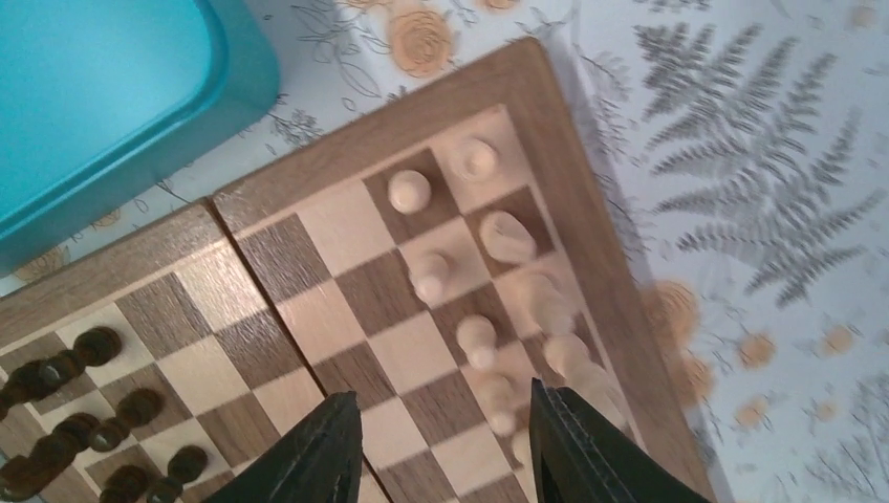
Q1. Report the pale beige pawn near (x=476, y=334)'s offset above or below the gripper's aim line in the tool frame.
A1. 3.8 cm down

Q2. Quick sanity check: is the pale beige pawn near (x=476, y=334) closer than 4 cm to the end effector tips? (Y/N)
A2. N

